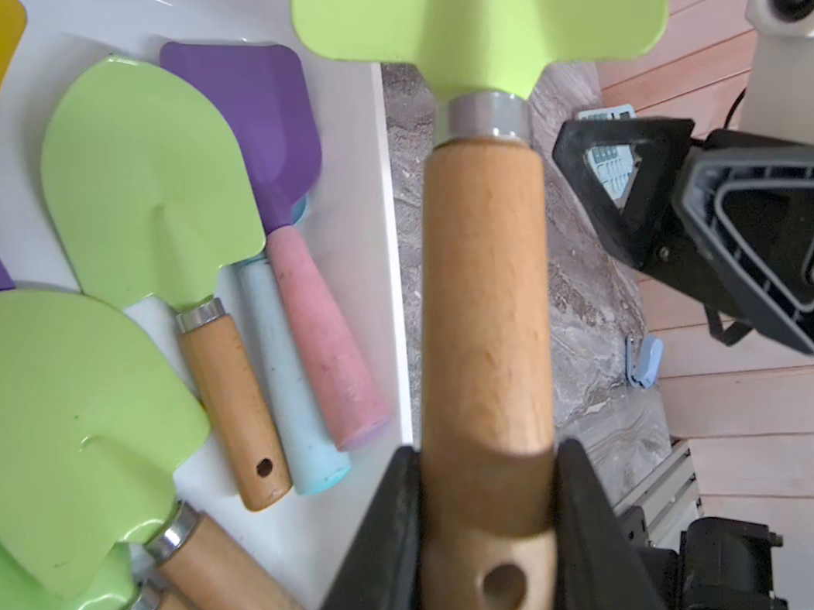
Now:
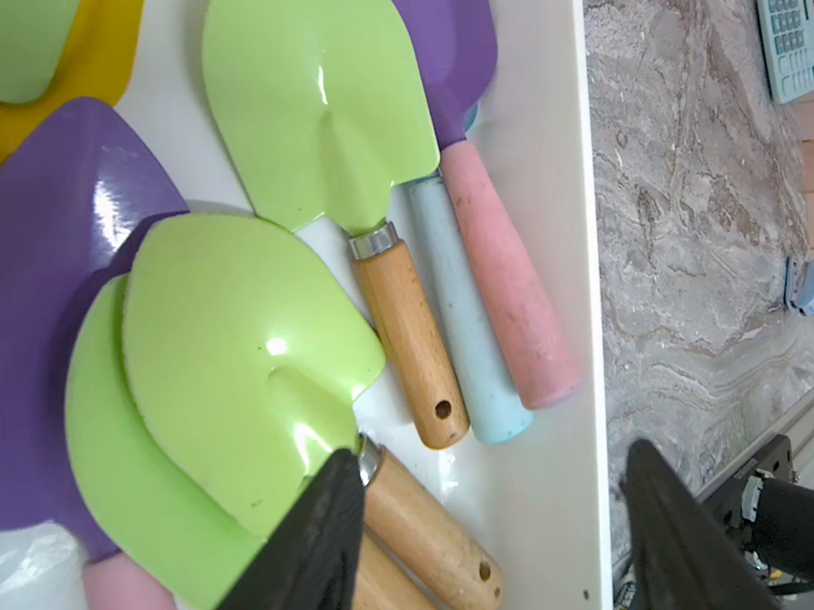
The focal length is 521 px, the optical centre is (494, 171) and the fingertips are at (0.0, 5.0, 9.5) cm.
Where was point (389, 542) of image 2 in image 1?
[201, 605]
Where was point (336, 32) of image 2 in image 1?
[169, 139]
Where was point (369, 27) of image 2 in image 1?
[200, 136]
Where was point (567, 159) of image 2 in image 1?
[375, 235]
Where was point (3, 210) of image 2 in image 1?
out of view
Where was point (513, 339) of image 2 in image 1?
[326, 387]
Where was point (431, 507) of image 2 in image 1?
[249, 567]
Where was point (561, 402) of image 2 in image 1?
[368, 440]
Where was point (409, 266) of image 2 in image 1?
[233, 335]
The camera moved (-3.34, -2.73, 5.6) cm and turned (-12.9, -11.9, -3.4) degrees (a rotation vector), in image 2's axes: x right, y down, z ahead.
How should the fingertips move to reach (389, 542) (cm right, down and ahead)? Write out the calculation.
In image 1: (201, 605)
Lens distortion: small
With the camera's turn undone = (201, 605) rotated by (12.9, 11.9, 3.4) degrees = (341, 399)
Disparity in y = 399 - 542 = -143 px
Pixels from centre = 399 - 171 = 228 px
Depth = (focal length * move down - pixels from centre * move ahead) / disparity = (521 * (-2.73) - 228 * 5.6) / (-143) = (-1422.33 - 1276.8) / (-143) = -2699.13 / (-143) = 18.9 cm
Right of the camera: about -3.8 cm
Down from the camera: about 12.6 cm
Offset = (right, down, depth) - fingertips = (-3.8, 12.6, 18.9) - (0.0, 5.0, 9.5) = (-3.8, 7.6, 9.4) cm
If I closed now, would that point be between the fingertips? no
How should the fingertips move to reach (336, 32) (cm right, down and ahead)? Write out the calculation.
In image 1: (169, 139)
Lens distortion: small
With the camera's turn undone = (169, 139) rotated by (12.9, 11.9, 3.4) degrees = (300, 11)
Disparity in x = 300 - 336 = -36 px
Pixels from centre = 300 - 494 = -194 px
Depth = (focal length * move right - pixels from centre * move ahead) / disparity = (521 * (-3.34) - (-194) * 5.6) / (-36) = (-1740.14 - (-1086.4)) / (-36) = -653.74 / (-36) = 18.2 cm
Right of the camera: about -5.5 cm
Down from the camera: about -4.5 cm
Offset = (right, down, depth) - fingertips = (-5.5, -4.5, 18.2) - (0.0, 5.0, 9.5) = (-5.5, -9.5, 8.7) cm
If I closed now, would that point be between the fingertips? no
